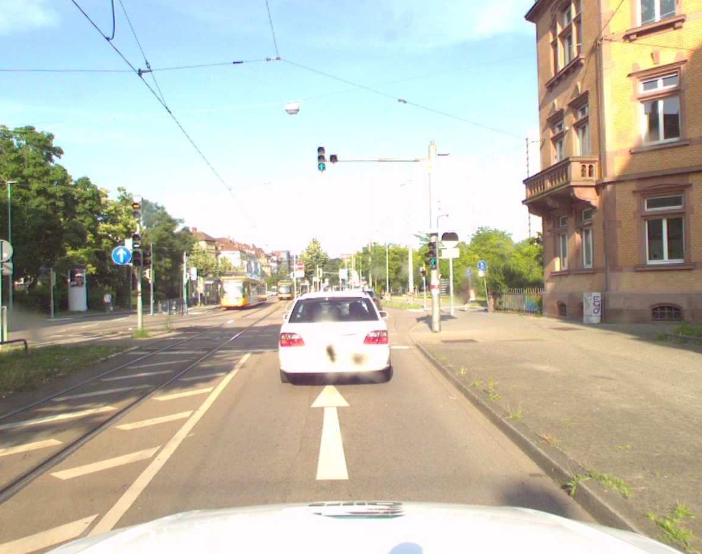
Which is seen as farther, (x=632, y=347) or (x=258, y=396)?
(x=632, y=347)

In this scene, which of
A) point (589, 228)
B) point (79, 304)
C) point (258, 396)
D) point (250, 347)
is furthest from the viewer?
point (79, 304)

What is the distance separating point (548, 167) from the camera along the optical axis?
2138 cm

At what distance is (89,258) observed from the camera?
2076 inches

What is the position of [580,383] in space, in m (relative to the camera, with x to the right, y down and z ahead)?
(3.12, 1.45, 8.05)

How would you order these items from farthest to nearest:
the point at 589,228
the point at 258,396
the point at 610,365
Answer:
the point at 589,228
the point at 610,365
the point at 258,396

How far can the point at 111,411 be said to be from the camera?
298 inches

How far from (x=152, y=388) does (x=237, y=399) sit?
75.1 inches

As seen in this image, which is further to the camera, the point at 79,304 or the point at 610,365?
the point at 79,304

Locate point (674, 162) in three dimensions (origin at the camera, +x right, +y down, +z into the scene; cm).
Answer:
(980, -342, 1793)

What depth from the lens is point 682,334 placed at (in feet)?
41.5

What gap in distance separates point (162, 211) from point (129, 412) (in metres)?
72.6

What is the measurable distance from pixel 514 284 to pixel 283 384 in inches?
856

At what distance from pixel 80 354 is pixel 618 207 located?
16355 millimetres

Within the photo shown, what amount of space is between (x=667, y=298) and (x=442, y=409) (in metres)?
13.7

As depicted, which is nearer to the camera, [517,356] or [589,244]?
[517,356]

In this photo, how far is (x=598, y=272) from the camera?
20.0 metres

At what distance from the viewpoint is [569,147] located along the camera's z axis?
2192 centimetres

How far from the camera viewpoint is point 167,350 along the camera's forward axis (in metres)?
15.8

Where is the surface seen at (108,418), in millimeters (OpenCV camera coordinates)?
(-3023, 1738, 7251)

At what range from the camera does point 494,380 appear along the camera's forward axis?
8.62 metres

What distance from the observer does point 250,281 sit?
5341 centimetres

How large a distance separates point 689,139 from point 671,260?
141 inches
